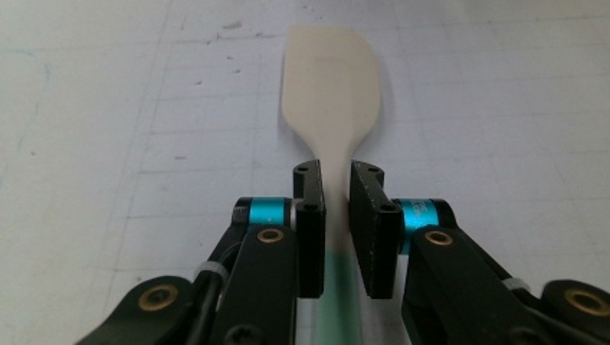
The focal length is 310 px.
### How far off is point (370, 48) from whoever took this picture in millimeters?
155

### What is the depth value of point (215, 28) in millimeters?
181

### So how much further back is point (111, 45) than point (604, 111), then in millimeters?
31

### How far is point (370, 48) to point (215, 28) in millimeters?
91

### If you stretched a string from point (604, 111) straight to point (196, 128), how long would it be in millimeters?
193

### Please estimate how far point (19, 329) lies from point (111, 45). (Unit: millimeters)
146

